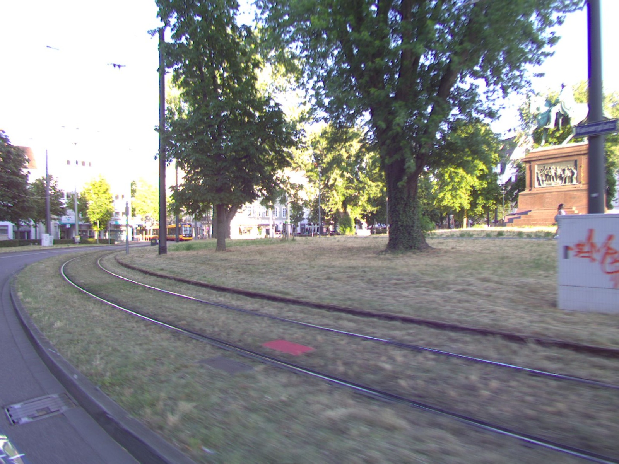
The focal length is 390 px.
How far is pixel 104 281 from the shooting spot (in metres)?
11.4

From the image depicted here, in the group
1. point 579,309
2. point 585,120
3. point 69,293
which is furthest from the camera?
point 69,293

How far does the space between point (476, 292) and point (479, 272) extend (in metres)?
2.07

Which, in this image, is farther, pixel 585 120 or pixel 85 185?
pixel 85 185

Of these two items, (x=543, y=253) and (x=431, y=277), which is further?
(x=543, y=253)

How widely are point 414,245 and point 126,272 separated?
10.7 meters

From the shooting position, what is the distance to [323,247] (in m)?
19.0

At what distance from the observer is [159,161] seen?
19.2 m

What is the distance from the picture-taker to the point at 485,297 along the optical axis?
246 inches

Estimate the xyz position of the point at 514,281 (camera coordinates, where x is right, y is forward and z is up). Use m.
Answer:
(3.80, 7.37, -0.89)

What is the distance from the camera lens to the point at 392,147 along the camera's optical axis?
42.6 ft

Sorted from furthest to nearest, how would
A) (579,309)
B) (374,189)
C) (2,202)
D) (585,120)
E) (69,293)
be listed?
(374,189)
(2,202)
(69,293)
(585,120)
(579,309)

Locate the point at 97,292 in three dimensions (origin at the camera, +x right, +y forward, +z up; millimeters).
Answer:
(-5259, 9321, -1445)

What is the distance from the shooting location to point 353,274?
9.05m

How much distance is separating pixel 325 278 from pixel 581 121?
578 centimetres

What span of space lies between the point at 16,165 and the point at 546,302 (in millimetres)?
47103

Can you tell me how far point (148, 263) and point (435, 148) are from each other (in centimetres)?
1181

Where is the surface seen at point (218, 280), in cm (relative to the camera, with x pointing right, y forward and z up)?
(-236, 989, -121)

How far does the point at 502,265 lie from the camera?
10.0m

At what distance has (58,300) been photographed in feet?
26.1

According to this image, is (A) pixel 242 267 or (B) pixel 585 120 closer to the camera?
(B) pixel 585 120

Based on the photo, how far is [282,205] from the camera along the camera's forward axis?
85.0 ft

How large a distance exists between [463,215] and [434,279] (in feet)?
166
